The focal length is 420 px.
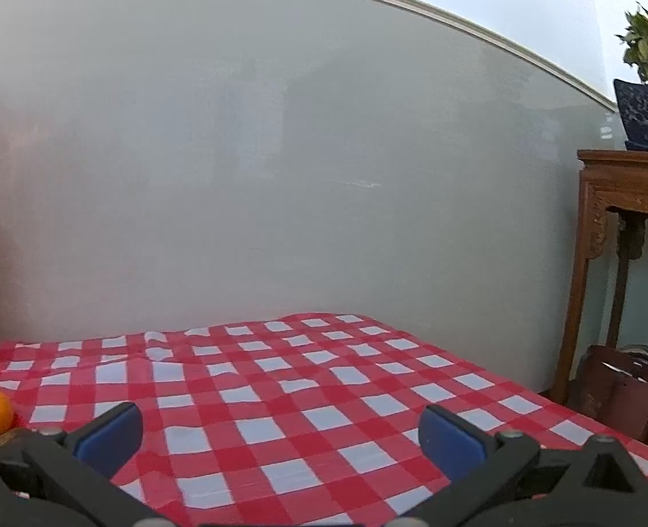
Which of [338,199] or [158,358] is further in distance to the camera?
[338,199]

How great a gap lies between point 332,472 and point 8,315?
46.3 cm

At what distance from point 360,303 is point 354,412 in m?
0.35

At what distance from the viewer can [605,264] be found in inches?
40.26

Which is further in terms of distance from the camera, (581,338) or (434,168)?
(581,338)

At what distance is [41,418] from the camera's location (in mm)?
275

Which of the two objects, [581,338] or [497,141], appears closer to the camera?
[497,141]

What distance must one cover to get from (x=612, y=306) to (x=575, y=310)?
34.0 centimetres

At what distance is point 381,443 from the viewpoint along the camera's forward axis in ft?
0.95

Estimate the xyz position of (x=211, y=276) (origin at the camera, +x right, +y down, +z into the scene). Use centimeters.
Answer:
(-15.3, 1.7, 56.8)

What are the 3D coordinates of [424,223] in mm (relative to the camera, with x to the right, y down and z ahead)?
(174, -71, 723)

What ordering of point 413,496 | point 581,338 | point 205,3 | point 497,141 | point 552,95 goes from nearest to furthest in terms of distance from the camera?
1. point 413,496
2. point 205,3
3. point 497,141
4. point 552,95
5. point 581,338

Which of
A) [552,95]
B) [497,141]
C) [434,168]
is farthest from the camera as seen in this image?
[552,95]

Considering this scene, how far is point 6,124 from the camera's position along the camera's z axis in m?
0.42

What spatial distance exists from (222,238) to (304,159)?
6.52 inches

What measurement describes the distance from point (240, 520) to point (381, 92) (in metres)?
0.64

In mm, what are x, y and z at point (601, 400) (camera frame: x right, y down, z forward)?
(579, 259, 710)

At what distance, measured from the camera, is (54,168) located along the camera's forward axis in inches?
17.99

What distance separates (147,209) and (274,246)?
0.18 metres

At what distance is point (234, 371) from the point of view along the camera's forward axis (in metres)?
0.41

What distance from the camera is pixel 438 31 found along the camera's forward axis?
27.53 inches

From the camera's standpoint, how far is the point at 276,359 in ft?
1.48

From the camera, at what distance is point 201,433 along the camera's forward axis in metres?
0.29
